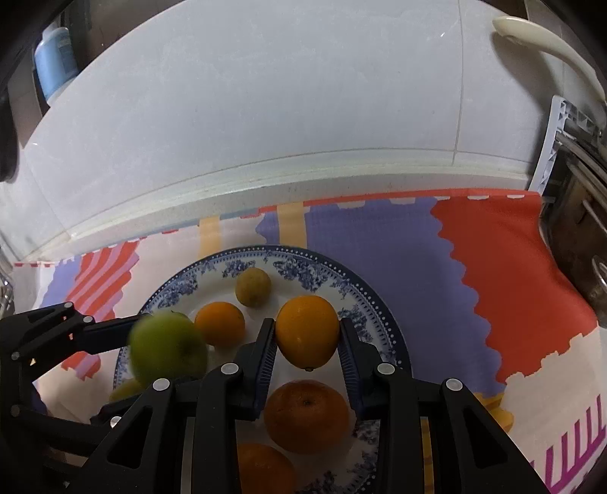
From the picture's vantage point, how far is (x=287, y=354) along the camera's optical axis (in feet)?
0.334

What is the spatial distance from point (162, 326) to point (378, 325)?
0.400ft

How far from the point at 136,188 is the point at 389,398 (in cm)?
29.7

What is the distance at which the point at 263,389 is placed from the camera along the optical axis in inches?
2.99

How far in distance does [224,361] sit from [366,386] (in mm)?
105

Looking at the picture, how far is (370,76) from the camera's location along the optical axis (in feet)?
0.461

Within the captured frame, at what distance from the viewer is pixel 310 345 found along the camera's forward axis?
97 mm

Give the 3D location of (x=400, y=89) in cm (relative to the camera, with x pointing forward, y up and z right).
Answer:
(14.7, 14.5, 7.9)

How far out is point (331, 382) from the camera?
12.4cm

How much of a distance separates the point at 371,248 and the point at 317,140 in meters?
0.105

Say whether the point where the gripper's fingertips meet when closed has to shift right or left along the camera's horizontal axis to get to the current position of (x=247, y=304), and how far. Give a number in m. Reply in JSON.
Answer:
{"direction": "left", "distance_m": 0.043}

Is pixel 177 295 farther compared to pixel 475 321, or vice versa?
pixel 177 295

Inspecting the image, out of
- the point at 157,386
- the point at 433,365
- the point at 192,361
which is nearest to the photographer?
the point at 157,386

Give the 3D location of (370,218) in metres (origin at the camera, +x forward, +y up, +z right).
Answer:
(0.201, 0.038, 0.057)

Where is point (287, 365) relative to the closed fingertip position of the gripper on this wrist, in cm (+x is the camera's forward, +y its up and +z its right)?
(0.5, -2.8, -1.3)

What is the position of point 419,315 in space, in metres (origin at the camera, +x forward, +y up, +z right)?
(0.148, -0.038, 0.079)

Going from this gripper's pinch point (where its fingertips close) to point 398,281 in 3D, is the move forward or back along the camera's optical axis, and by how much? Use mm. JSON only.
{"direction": "forward", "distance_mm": 39}

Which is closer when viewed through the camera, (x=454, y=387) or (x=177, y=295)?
(x=454, y=387)

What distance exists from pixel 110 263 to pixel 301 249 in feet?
0.883

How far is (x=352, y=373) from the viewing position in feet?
0.264

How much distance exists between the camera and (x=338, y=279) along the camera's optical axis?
0.529 ft

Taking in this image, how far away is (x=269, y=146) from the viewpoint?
192mm

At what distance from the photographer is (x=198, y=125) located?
6.64 inches

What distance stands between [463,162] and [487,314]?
157mm

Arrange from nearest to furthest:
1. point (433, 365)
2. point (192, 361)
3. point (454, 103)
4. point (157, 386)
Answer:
point (157, 386) → point (192, 361) → point (433, 365) → point (454, 103)

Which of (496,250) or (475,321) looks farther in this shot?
(496,250)

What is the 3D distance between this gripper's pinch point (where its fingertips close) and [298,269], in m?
0.055
